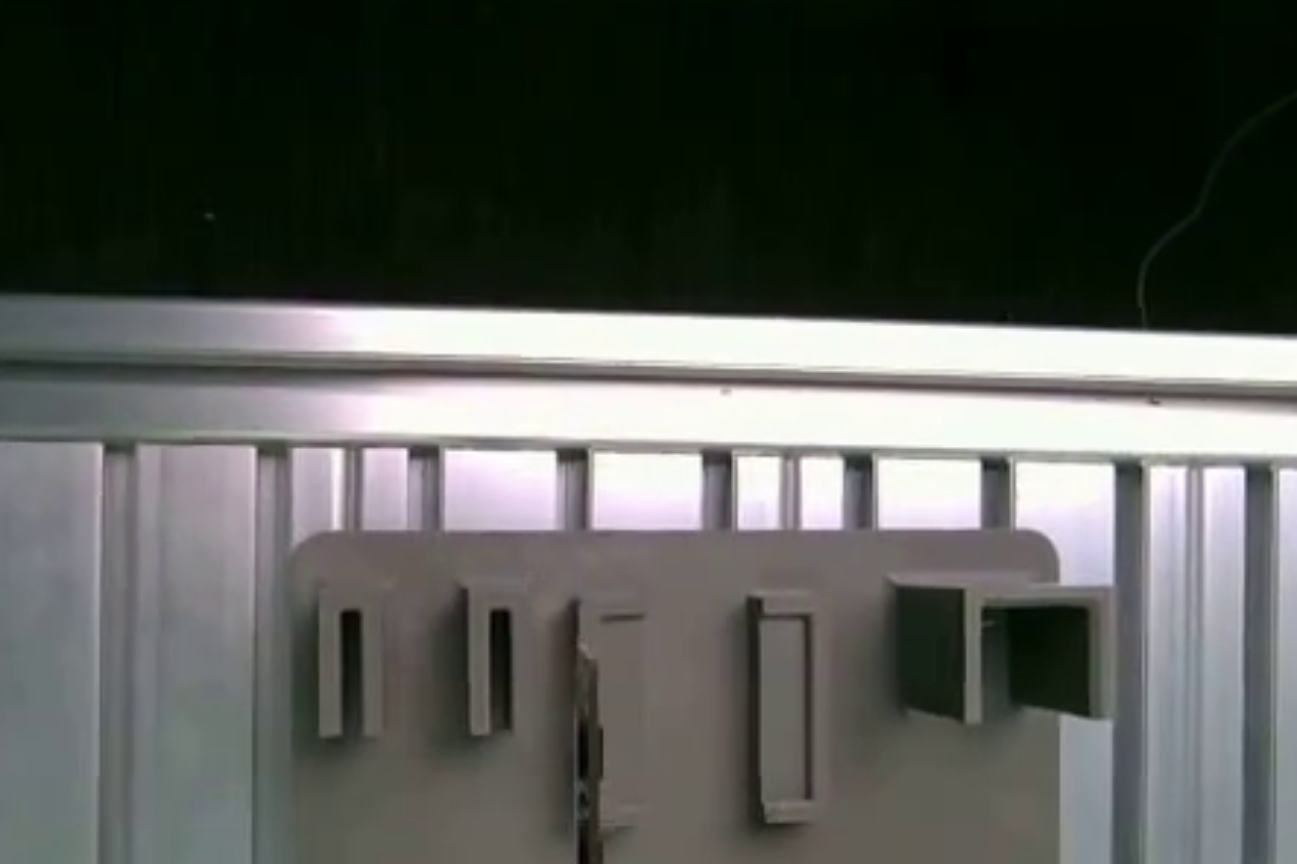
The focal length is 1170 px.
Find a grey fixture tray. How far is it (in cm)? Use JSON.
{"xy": [835, 856], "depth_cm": 31.0}
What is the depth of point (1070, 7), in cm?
117.6
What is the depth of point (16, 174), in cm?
107.5
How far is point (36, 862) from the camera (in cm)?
30.0
